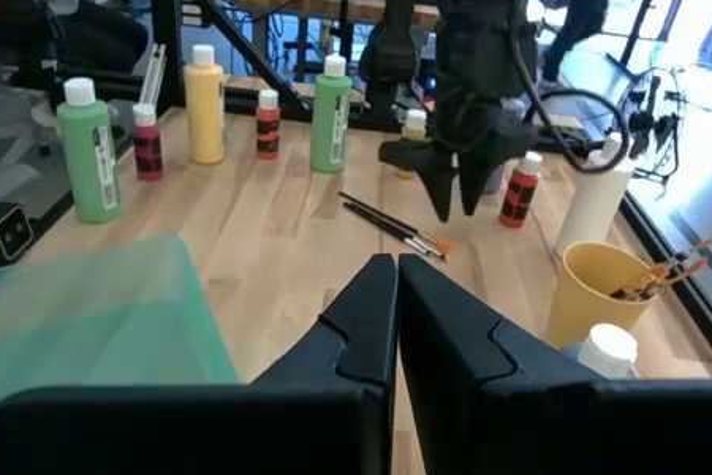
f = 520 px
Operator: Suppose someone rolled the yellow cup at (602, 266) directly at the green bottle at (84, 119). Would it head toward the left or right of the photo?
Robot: Left
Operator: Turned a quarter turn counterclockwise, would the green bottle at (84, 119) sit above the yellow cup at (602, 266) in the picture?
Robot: No
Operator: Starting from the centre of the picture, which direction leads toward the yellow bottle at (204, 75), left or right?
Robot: Left
